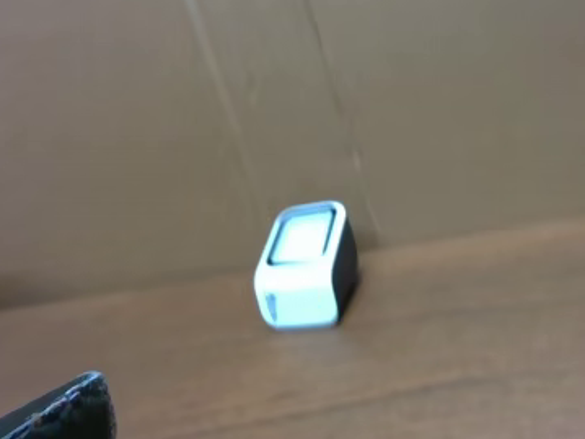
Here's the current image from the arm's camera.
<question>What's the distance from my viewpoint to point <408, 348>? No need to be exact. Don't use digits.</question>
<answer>forty-seven centimetres</answer>
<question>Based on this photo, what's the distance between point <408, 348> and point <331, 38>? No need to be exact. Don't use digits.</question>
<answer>thirty-five centimetres</answer>
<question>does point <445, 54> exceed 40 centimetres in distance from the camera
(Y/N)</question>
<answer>Y</answer>
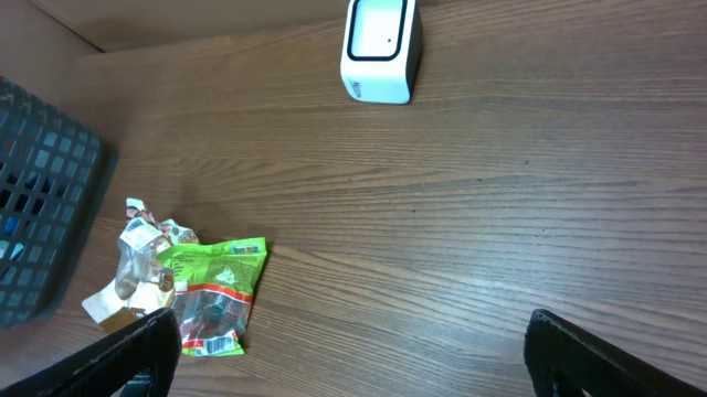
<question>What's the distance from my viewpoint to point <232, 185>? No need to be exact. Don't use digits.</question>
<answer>fifty-five centimetres</answer>
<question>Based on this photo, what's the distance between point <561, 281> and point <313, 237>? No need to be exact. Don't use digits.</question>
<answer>twenty-eight centimetres</answer>
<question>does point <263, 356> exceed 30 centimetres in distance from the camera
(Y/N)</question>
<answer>Y</answer>
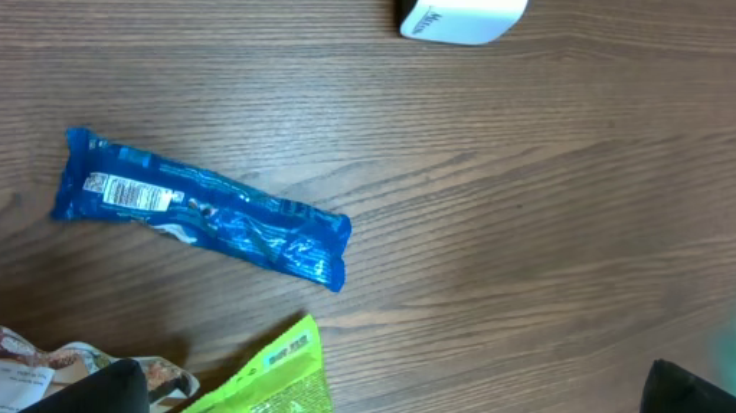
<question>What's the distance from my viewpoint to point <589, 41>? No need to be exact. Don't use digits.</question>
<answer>forty-five centimetres</answer>
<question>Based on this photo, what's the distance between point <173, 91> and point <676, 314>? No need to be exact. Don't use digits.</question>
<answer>fifty-four centimetres</answer>
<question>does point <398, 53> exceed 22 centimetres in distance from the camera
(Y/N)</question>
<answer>Y</answer>
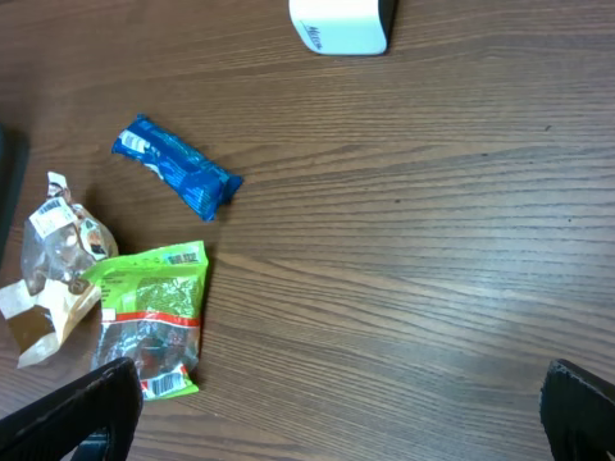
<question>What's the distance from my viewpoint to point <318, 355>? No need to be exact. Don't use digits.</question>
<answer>thirty-eight centimetres</answer>
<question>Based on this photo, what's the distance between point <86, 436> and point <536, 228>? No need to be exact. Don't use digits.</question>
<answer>thirty-three centimetres</answer>
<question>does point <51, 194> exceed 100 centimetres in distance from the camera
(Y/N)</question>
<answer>N</answer>
